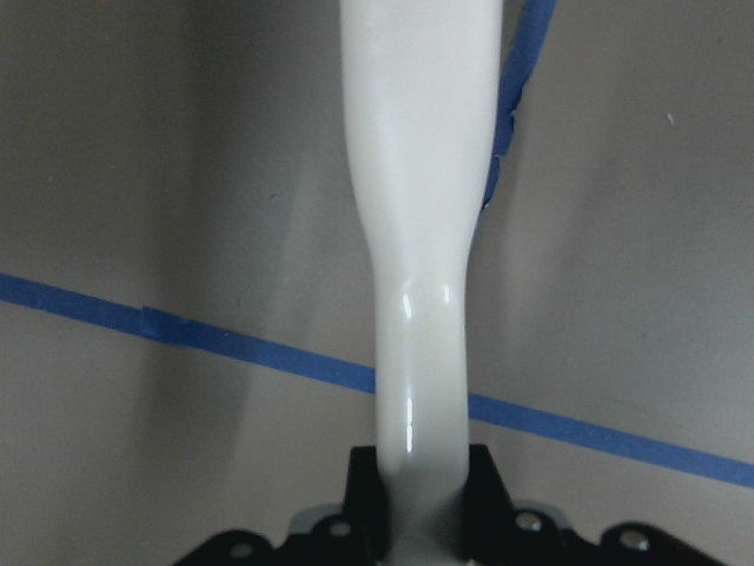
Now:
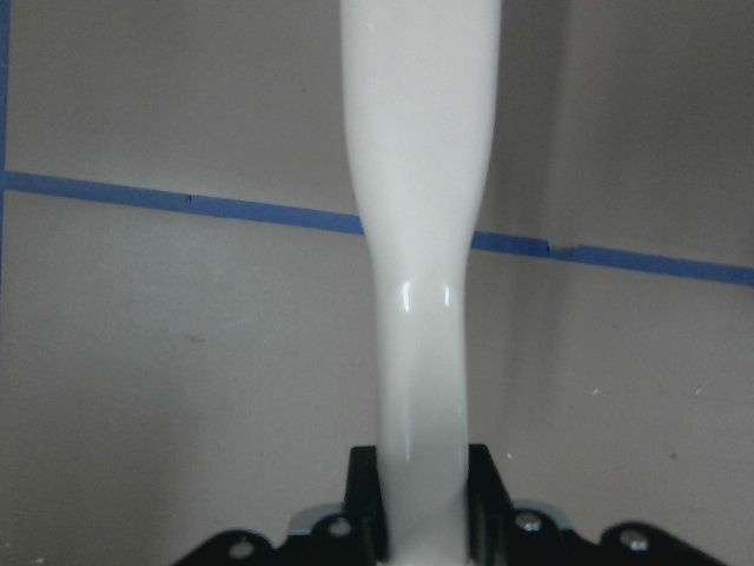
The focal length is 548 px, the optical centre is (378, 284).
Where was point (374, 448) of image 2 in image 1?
on the gripper
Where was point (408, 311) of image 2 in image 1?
moved
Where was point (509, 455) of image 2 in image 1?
[668, 122]
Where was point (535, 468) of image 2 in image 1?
[705, 153]
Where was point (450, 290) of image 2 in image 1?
moved
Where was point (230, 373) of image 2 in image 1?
out of view
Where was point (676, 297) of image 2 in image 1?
out of view
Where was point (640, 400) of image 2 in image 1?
out of view
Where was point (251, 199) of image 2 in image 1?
out of view
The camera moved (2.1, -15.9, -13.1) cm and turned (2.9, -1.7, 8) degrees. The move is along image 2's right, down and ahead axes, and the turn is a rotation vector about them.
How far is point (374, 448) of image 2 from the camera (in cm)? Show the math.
Same point in image 1: it moves with the camera, so can't triangulate
Depth ≈ 15.5 cm
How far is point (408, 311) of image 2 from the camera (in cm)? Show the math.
Same point in image 1: it moved, so can't triangulate
Depth ≈ 13.5 cm
